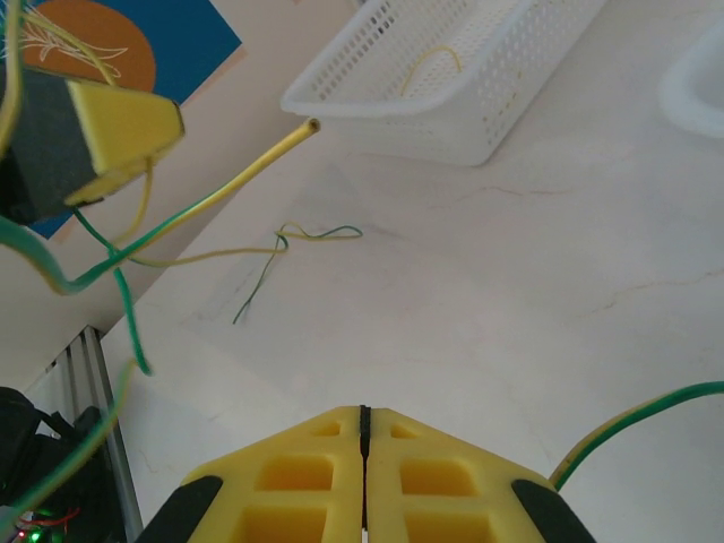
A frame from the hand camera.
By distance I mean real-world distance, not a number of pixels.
If I drew a straight line from the spot at pixel (329, 403) to the spot at pixel (200, 436), how long would it be?
Answer:
14.2 centimeters.
Which one is closer to the lens, the spot at pixel (200, 436) or the spot at pixel (48, 43), in this image?
Answer:
The spot at pixel (200, 436).
Let me check the distance from the spot at pixel (666, 188) to the spot at pixel (482, 318).
Answer:
14.8 centimeters.
How far does the spot at pixel (677, 29) lie from the point of view of this shot?
Answer:
37.2 centimeters.
Between the spot at pixel (677, 29) and the spot at pixel (164, 94), how far is it?
Answer:
62.4 centimeters.
At what distance from the camera does the spot at pixel (164, 94) appear?
Answer:
65.1 centimeters.
What's the z-distance of the spot at pixel (329, 403) from the camera?
Answer:
34.1 centimeters.
